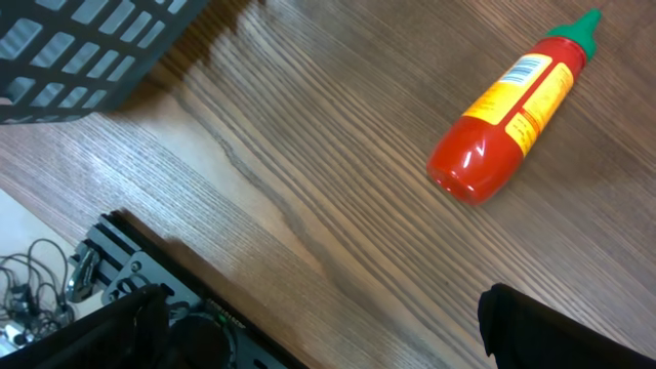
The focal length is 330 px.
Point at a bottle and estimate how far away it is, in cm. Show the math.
Position in the image: (482, 150)
Opposite edges: (497, 79), (547, 121)
Size in the image = √((547 - 497)² + (121 - 79)²) = 65 px
Actual size ≈ 5.0 cm
Depth = focal length × actual size / size in the image = 330 × 5.0 / 65 = 25.4 cm
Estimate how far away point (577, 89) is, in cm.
29.5
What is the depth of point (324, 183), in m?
0.315
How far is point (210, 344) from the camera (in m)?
0.269
